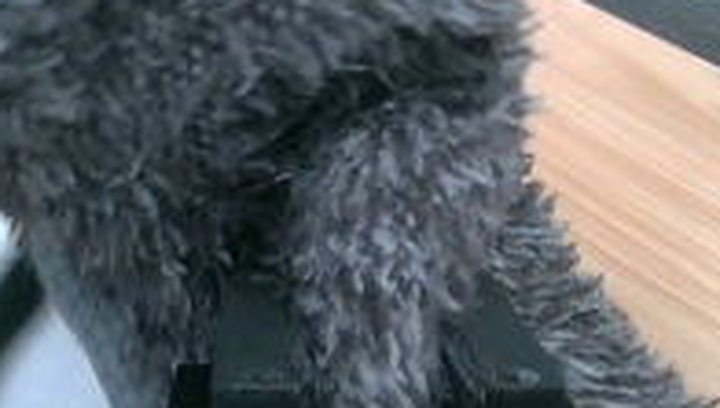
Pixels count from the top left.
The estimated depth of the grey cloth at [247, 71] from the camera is eighty-nine millimetres.
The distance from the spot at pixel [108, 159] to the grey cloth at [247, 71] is nineteen millimetres.
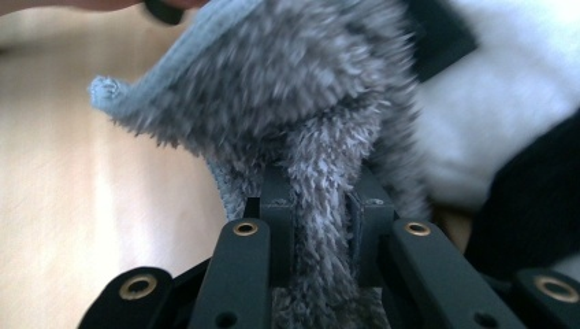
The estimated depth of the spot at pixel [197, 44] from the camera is eighty-three millimetres.
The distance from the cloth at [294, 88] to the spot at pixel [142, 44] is one hundred eighty millimetres.
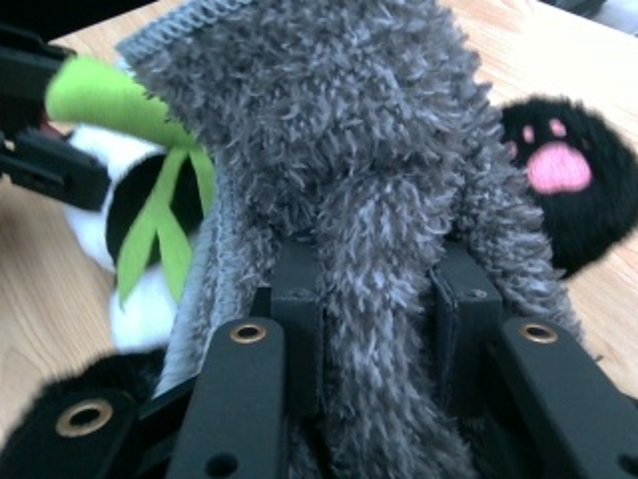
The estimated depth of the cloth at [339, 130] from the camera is eighty-one millimetres.
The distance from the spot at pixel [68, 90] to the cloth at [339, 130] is eighty-five millimetres.
